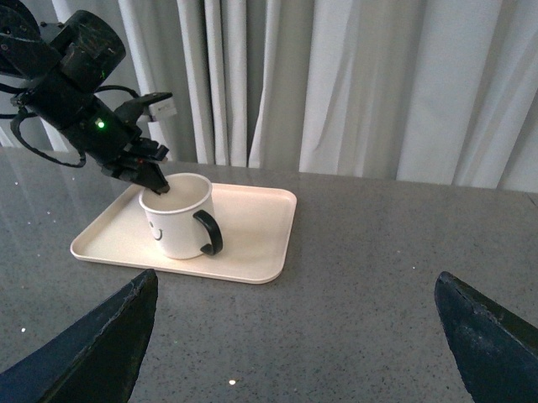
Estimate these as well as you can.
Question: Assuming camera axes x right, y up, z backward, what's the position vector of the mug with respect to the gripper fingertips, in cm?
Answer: (-12.1, 0.1, -31.9)

